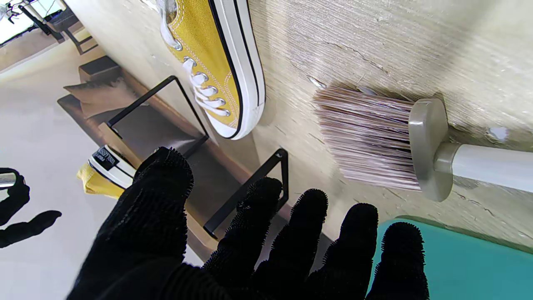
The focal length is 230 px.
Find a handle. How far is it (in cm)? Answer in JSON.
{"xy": [496, 166], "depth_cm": 10.8}
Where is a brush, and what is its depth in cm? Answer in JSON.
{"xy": [394, 152], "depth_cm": 15.5}
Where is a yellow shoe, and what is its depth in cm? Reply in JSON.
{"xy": [206, 25], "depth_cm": 16.8}
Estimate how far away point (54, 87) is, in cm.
70.1
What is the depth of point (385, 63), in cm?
13.2
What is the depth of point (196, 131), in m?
0.627
